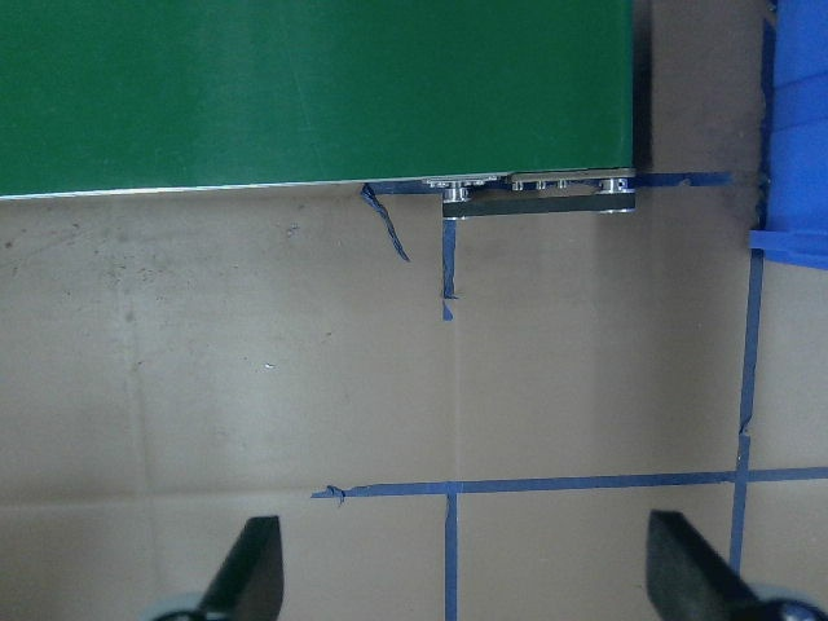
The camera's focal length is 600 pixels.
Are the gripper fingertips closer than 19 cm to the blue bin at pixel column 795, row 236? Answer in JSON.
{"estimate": false}

